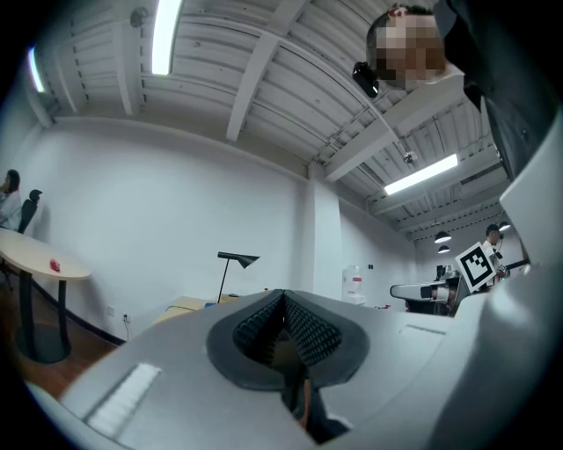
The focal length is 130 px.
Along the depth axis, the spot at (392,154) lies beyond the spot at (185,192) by 42 centimetres.
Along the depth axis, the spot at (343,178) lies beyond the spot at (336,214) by 51 centimetres.
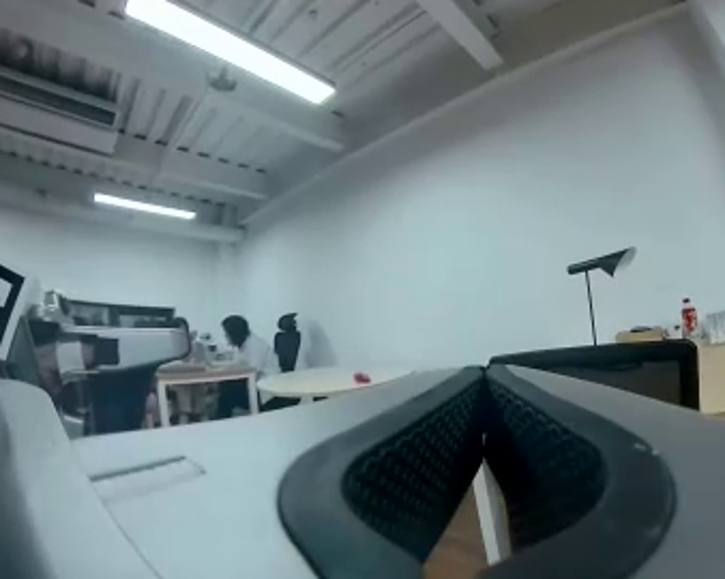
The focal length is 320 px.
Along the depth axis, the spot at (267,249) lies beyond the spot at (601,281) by 309 centimetres.
